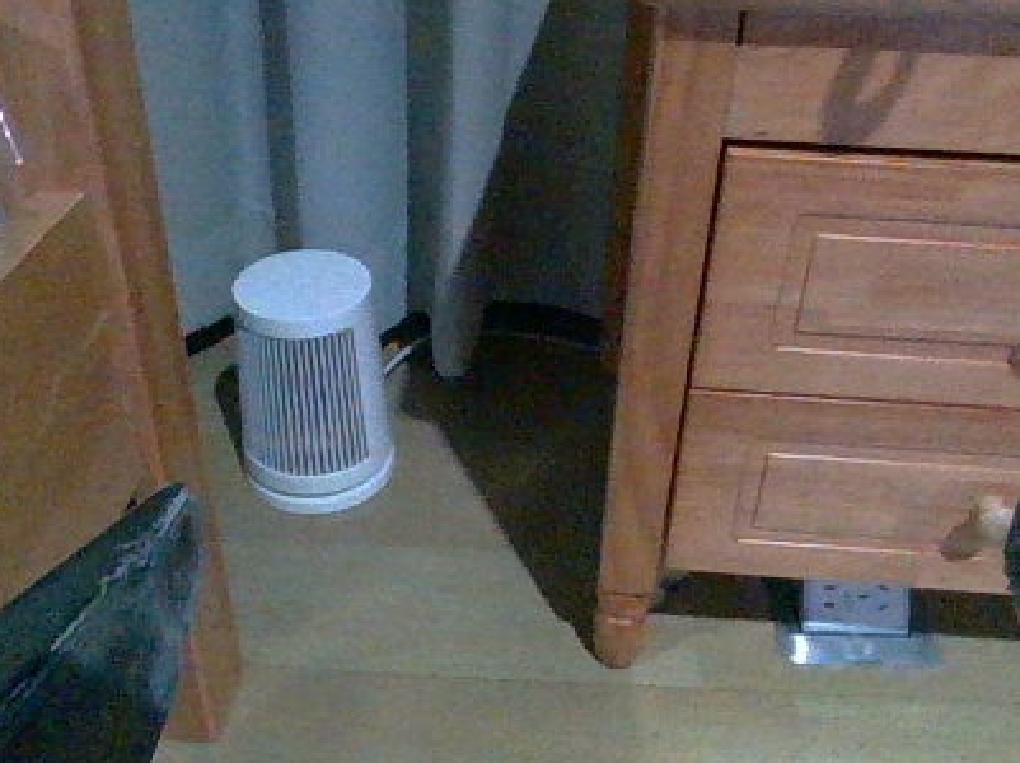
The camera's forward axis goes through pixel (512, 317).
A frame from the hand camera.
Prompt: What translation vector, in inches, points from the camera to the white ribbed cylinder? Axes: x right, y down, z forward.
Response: (-6.3, 2.2, 32.0)

